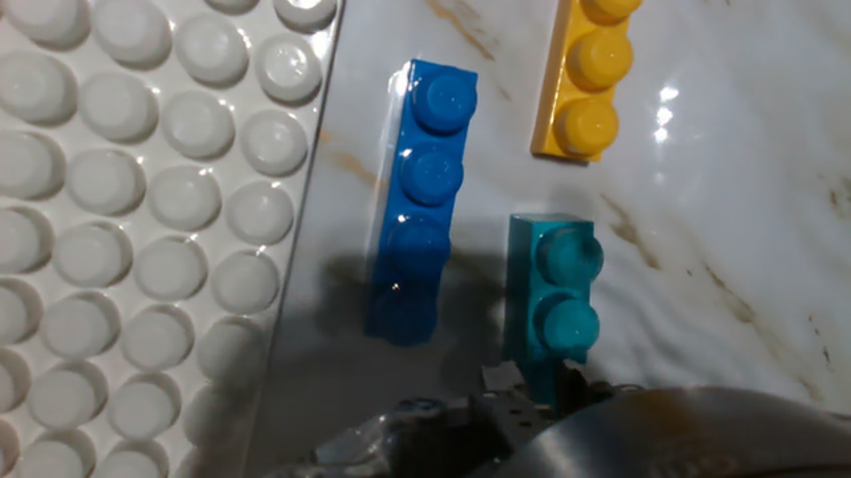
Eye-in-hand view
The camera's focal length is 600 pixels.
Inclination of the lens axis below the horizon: 77 degrees
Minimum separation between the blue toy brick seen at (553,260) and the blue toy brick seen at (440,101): 4.0 centimeters
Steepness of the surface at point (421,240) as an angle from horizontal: 6 degrees
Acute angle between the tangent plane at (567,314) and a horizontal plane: 16 degrees
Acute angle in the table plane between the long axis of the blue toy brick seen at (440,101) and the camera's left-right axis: 79 degrees
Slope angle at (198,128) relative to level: 5 degrees
